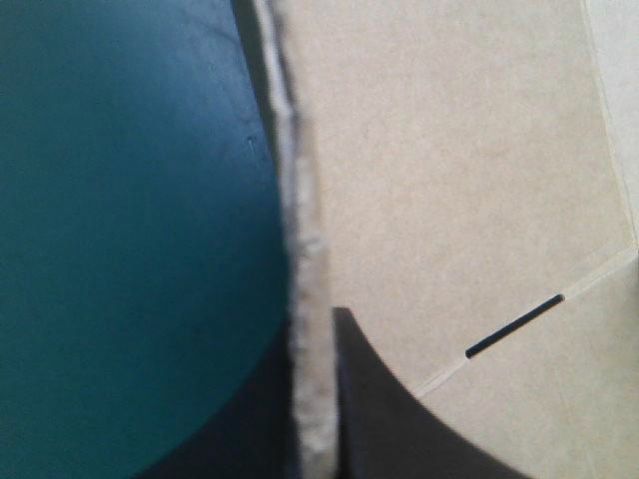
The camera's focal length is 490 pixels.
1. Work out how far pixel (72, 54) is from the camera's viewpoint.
Roughly 24.1 centimetres.
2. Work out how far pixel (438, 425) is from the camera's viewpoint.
Roughly 7.1 centimetres.
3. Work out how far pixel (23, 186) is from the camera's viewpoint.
Roughly 24.6 centimetres.
